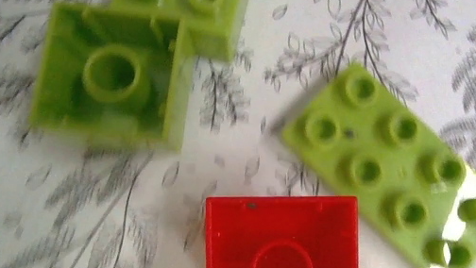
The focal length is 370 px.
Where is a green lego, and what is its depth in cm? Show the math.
Pixel: (369, 147)
Edges: (362, 215), (436, 136)
Span in the image = sqrt((436 - 362)^2 + (215 - 136)^2) = 108 px
Physical span: about 3.1 cm
Depth = focal length * physical span / span in the image = 370 * 3.1 / 108 = 10.6 cm
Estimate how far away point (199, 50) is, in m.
0.10
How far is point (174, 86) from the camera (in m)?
0.09
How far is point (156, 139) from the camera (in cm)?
8.3
